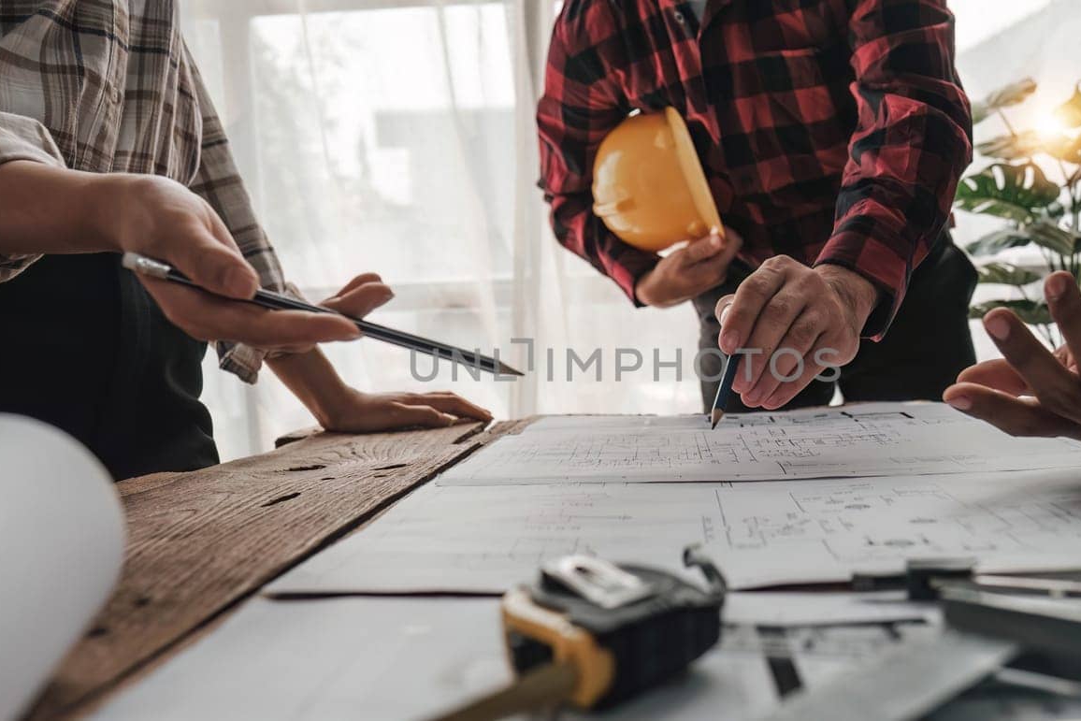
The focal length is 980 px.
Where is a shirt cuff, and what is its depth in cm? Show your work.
Pixel: (872, 271)
Edges: (843, 229), (896, 316)
Span in pixels = √((896 − 843)² + (316 − 229)²) = 102 px
True span ≈ 9.2 cm
Distance from the camera = focal length × true span ÷ span in pixels = 980 × 9.2 ÷ 102 = 88.4 cm
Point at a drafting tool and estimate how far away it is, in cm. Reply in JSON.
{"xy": [1055, 585], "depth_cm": 42.0}
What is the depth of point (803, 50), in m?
1.097
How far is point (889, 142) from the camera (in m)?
0.938
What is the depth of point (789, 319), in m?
0.766
